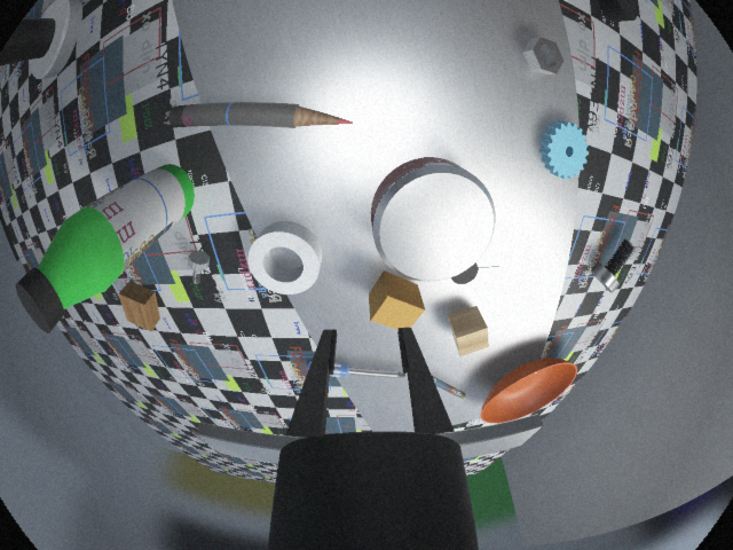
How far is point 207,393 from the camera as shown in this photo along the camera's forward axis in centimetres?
34.8

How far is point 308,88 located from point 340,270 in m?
0.143

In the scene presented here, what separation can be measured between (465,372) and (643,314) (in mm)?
429

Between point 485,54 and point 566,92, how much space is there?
77mm

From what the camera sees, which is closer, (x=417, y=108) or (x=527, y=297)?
(x=417, y=108)

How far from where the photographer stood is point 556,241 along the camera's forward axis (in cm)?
21.0

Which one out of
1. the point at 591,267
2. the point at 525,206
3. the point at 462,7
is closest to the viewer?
the point at 462,7

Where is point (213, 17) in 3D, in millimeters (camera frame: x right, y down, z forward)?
(-104, -176, 98)

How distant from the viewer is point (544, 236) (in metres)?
0.207

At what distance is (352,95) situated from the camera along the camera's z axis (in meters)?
0.144

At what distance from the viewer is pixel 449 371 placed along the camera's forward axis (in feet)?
1.034

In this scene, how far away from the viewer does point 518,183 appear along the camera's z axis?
0.589 feet

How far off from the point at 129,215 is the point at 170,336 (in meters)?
0.228

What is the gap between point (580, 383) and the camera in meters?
0.500

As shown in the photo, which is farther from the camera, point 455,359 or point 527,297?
point 455,359

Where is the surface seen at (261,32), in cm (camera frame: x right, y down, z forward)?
(-6.8, -15.7, 11.3)

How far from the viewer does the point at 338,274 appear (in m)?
0.223

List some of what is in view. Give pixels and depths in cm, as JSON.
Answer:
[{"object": "key", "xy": [473, 273], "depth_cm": 22.3}, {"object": "bolt", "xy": [198, 264], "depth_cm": 19.2}, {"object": "can", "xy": [432, 219], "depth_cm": 16.0}, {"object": "block", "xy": [395, 301], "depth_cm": 19.8}, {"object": "cube", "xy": [469, 330], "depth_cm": 23.1}, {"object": "bottle", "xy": [104, 242], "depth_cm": 8.9}]
